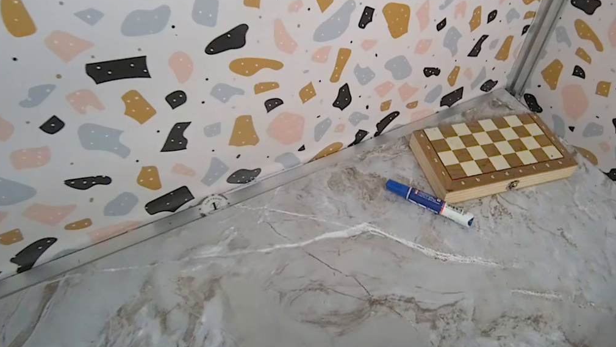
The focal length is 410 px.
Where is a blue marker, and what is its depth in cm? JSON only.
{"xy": [411, 194], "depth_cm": 58.2}
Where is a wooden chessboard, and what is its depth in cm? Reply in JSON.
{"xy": [480, 159], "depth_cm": 62.4}
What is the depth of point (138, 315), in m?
0.44
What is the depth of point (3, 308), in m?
0.43
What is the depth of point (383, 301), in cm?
48.8
